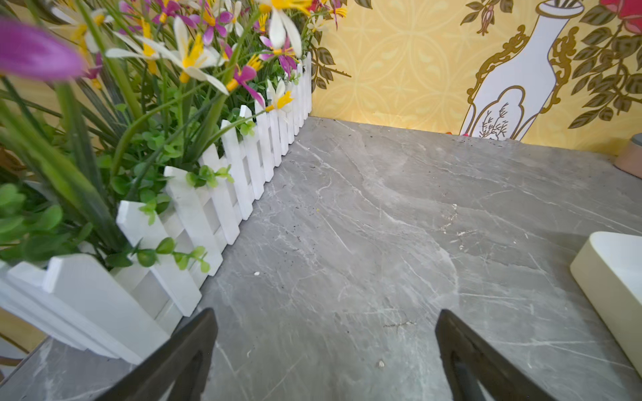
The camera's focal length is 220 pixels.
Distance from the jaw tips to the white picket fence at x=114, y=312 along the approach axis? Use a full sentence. Along the gripper's pointing direction, the white picket fence at x=114, y=312 lies ahead of the fingertips by 2.3 cm.
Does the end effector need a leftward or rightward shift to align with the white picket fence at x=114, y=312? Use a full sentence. For alignment with the white picket fence at x=114, y=312, the direction of travel is left.
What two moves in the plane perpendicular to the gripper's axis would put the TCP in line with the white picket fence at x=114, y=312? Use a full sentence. The gripper should go 11.7 cm to the left and 2.4 cm down.
